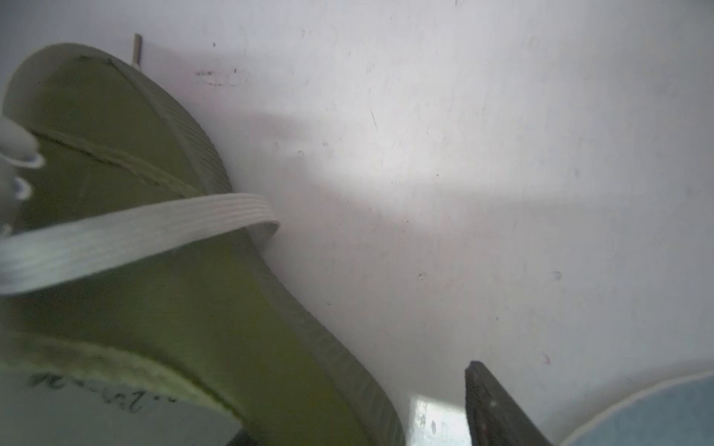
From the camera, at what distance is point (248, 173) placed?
137 millimetres

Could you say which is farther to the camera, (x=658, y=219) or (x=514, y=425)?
(x=658, y=219)

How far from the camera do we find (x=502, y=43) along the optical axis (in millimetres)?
111

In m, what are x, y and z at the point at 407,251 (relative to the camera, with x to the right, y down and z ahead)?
(0.019, 0.010, 0.117)

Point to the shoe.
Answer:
(193, 309)

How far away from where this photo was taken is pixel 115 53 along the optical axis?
0.538ft

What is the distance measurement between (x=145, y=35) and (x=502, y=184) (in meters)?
0.228

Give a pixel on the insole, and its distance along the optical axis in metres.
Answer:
(657, 413), 0.091 metres

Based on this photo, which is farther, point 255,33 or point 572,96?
point 255,33

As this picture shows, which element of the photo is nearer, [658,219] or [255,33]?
[658,219]

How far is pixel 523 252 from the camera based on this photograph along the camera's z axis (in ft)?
0.348

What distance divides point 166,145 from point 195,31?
86mm

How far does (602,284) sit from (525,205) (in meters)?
0.040

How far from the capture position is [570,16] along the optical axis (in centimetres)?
10.6

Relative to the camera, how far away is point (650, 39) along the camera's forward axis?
0.099 meters

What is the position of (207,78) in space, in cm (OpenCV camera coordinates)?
(-9.3, -8.3, 14.6)

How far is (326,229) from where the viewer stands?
0.126m

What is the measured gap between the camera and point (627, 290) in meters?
0.097

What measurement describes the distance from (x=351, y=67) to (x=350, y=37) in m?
0.015
